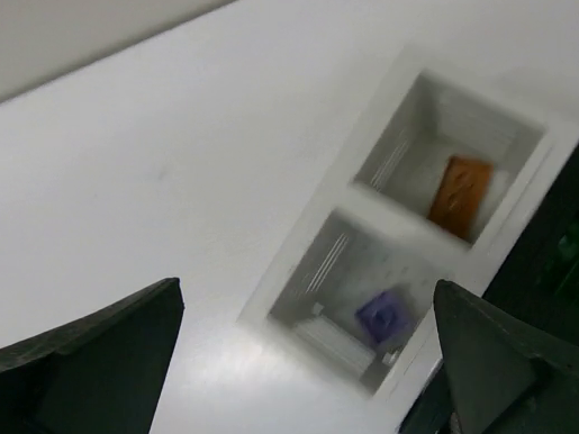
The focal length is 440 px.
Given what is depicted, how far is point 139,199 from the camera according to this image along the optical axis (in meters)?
0.437

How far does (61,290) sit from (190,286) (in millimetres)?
143

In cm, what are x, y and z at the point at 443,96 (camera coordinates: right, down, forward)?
(9.2, -7.2, 25.9)

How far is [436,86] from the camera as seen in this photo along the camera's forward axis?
253 mm

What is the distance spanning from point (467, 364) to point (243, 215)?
0.305 m

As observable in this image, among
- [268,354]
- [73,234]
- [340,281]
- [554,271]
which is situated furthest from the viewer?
[73,234]

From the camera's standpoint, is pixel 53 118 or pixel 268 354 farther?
pixel 53 118

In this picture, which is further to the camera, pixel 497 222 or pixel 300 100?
pixel 300 100

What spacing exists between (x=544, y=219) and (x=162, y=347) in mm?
185

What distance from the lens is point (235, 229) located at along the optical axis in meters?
0.401

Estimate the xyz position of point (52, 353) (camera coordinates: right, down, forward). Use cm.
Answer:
(-4.5, 2.6, 8.6)

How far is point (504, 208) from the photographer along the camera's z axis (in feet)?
0.706

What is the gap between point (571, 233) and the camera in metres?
0.275

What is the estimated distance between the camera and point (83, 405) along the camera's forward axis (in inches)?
3.63

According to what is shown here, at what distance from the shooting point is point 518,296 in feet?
0.683

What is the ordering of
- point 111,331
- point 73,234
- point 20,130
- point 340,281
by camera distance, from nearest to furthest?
point 111,331, point 340,281, point 73,234, point 20,130

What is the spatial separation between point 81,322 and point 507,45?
0.373 metres

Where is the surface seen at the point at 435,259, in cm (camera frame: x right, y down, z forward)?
(7.6, 2.2, 22.2)

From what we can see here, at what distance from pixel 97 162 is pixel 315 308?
271mm

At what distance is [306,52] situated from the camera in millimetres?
405

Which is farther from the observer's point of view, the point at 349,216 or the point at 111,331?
the point at 349,216

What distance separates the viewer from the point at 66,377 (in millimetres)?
87

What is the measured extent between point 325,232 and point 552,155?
0.125 metres
